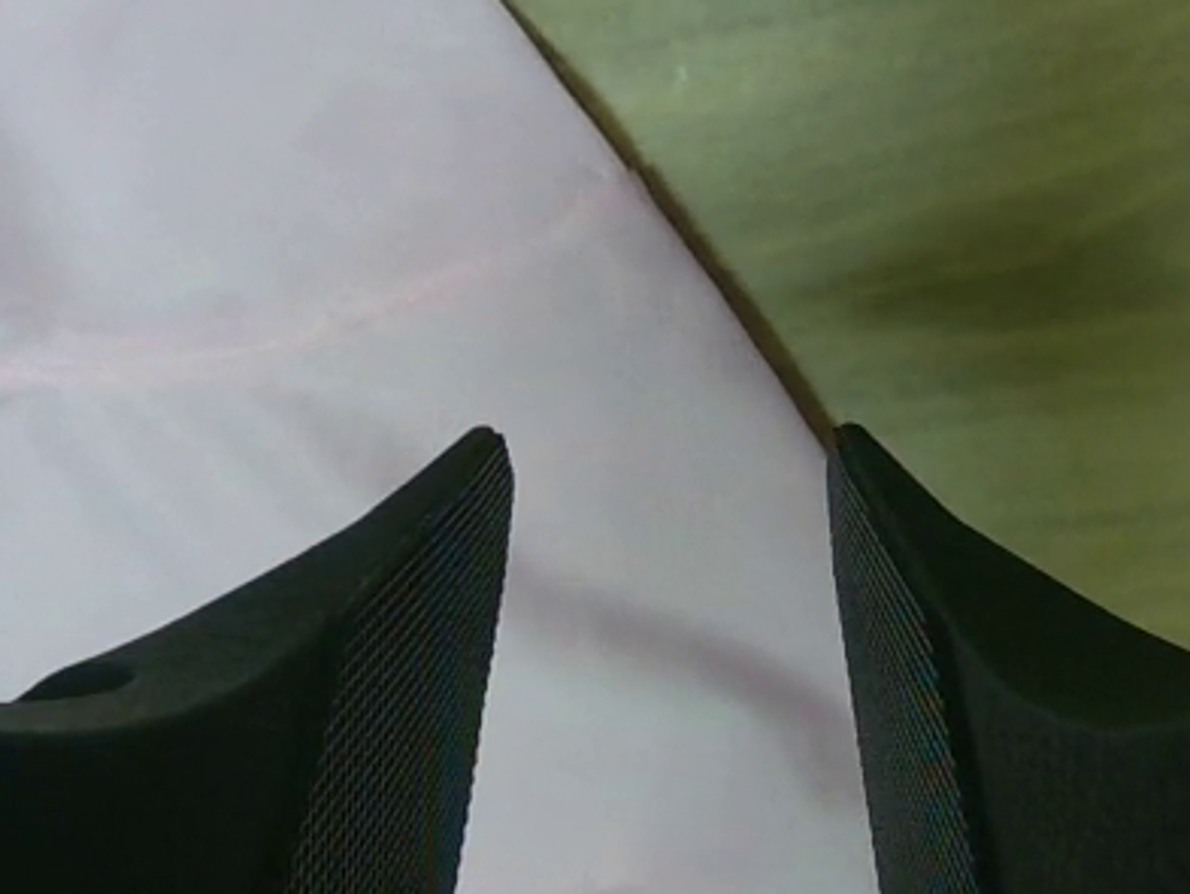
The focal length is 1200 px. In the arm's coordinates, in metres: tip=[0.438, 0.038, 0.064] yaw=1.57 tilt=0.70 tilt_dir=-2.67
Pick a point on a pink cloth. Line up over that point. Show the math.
Pink cloth: at (186, 174)
Where the gripper would land: (771, 355)
Error right in the picture ≈ -0.111 m
Error up in the picture ≈ 0.024 m
Picture right, in the arm's axes = (cos(yaw), sin(yaw)) = (cos(1.57), sin(1.57)) = (0.001, 1.000)
Picture up, in the arm's axes = (-sin(yaw), cos(yaw)) = (-1.000, 0.001)
Move = error right × picture right + error up × picture up = -0.111 × (0.001, 1.000) + 0.024 × (-1.000, 0.001) = (-0.024, -0.111) m
Target = tip + move = (0.438, 0.038) + (-0.024, -0.111) = (0.414, -0.073) m
Length of the move = √((-0.024)² + (-0.111)²) = 0.114 m
Lined up before moving (within 0.02 m)? 0.114 ≥ 0.02, so no
